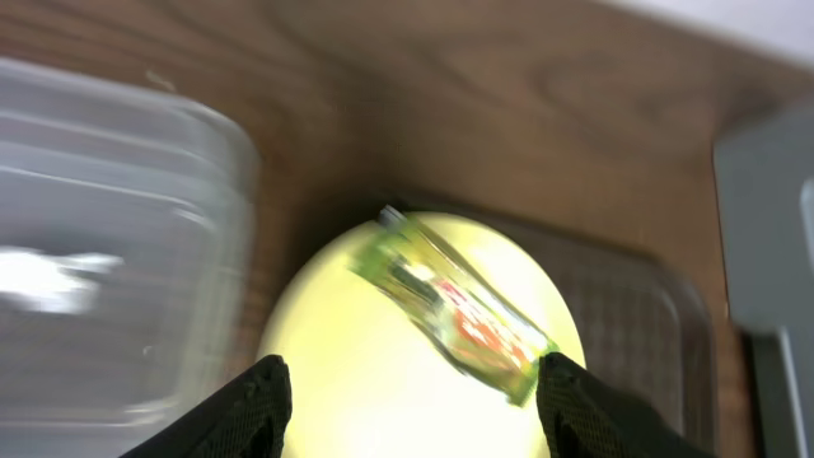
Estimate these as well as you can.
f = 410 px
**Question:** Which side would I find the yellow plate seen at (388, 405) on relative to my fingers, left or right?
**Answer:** Left

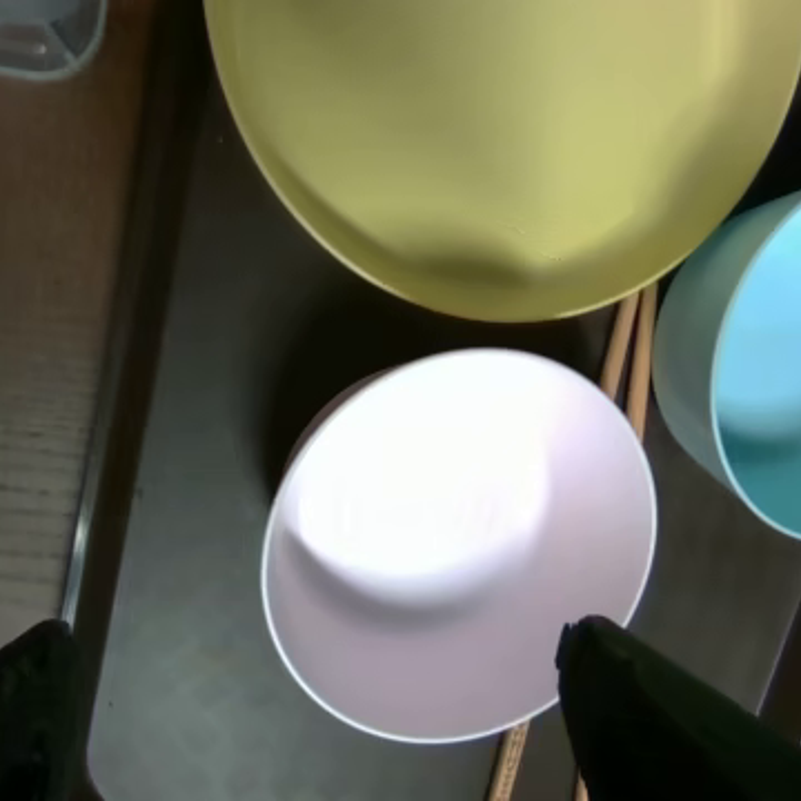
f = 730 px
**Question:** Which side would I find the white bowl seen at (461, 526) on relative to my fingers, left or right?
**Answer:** Right

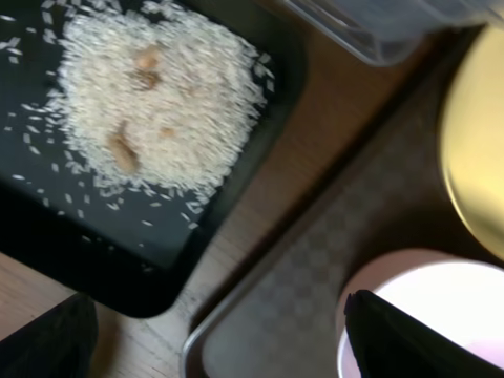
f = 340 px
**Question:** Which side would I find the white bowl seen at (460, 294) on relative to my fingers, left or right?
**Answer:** Right

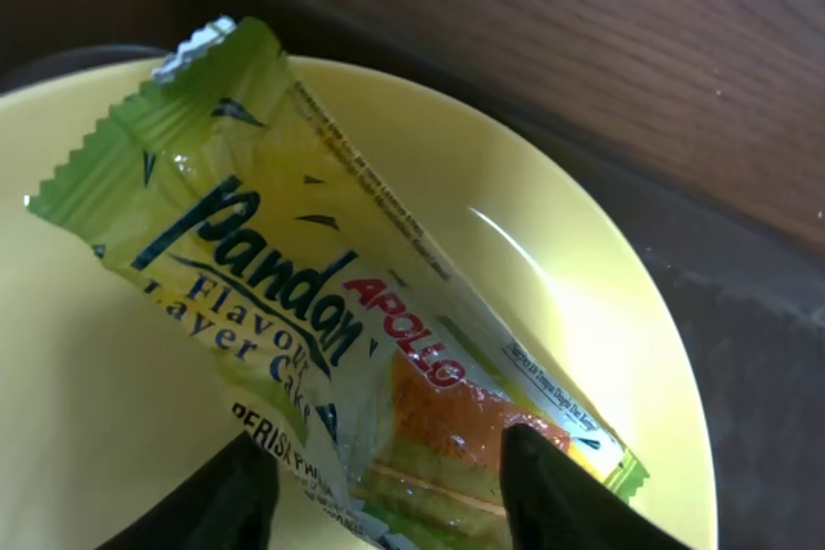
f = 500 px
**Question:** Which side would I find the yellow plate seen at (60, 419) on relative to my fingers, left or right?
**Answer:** Left

